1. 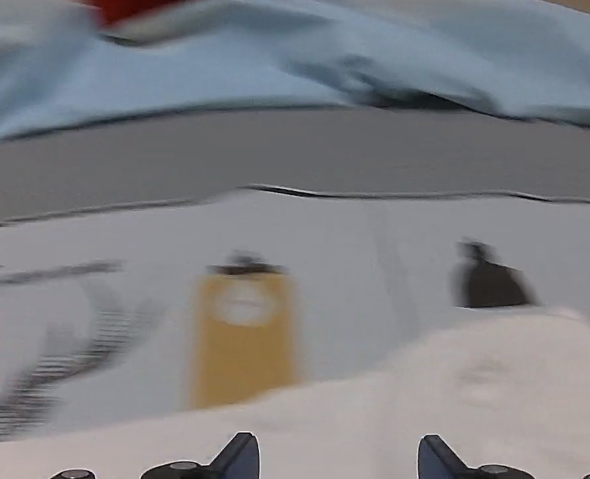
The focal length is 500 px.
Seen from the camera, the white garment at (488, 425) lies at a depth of 9 inches.
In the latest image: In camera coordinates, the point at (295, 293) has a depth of 12 inches.
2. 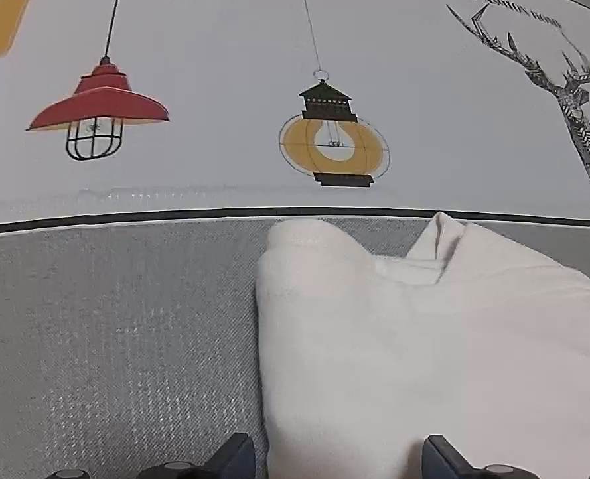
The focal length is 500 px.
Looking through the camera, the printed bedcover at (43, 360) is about 8 inches away.
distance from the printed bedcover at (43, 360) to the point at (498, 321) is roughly 8 inches
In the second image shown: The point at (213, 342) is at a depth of 8 inches.
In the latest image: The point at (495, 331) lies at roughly 8 inches from the camera.
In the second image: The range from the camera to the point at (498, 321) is 8 inches.
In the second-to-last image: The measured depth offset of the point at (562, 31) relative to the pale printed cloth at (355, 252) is 6 inches.
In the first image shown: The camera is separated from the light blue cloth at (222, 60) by 21 inches.
